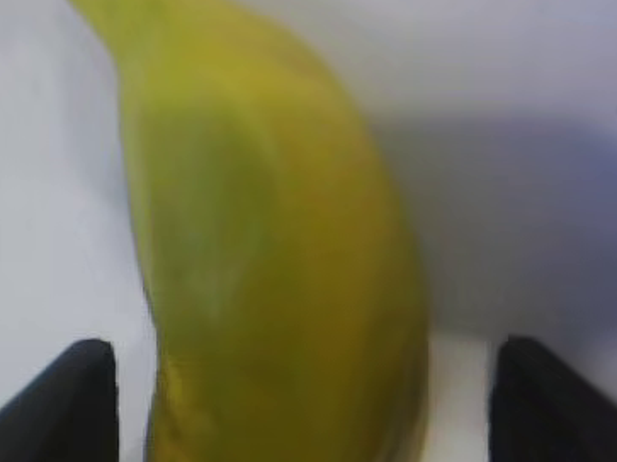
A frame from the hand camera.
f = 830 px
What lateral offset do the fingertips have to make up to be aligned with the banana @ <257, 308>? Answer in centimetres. Left: 0.6cm.
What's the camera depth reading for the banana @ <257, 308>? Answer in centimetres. 9.8cm.
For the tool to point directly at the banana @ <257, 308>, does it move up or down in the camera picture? Up.
